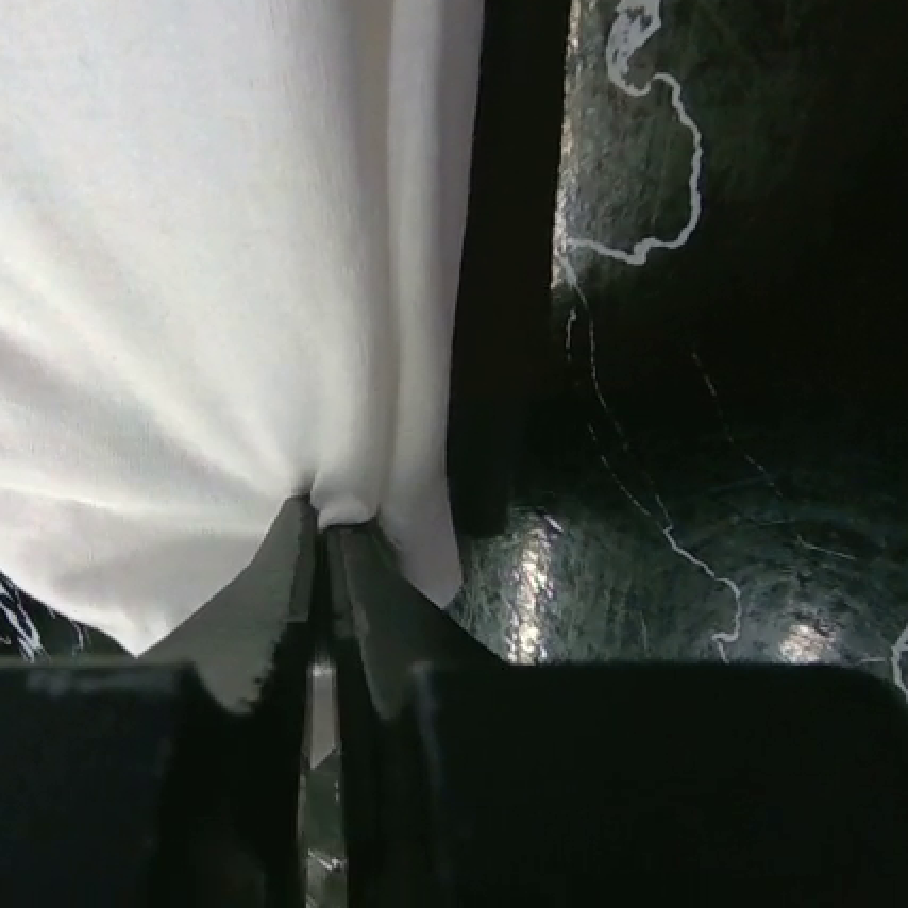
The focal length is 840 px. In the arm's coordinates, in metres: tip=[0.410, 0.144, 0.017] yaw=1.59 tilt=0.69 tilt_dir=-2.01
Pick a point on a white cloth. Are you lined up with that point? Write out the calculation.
White cloth: at (79, 175)
Spot straight below the gripper: (351, 489)
Gap right in the image: about -0.047 m
Gap up in the image: about 0.054 m
Image right, in the arm's axes = (cos(yaw), sin(yaw)) = (cos(1.59), sin(1.59)) = (-0.019, 1.000)
Image up, in the arm's axes = (-sin(yaw), cos(yaw)) = (-1.000, -0.019)
Move = gap right * image right + gap up * image up = -0.047 * (-0.019, 1.000) + 0.054 * (-1.000, -0.019) = (-0.053, -0.048) m
New position = tip + move = (0.410, 0.144) + (-0.053, -0.048) = (0.357, 0.096) m
Distance to move = sqrt((-0.053)^2 + (-0.048)^2) = 0.072 m
Lined up (within 0.02 m)? 0.072 >= 0.02, so no
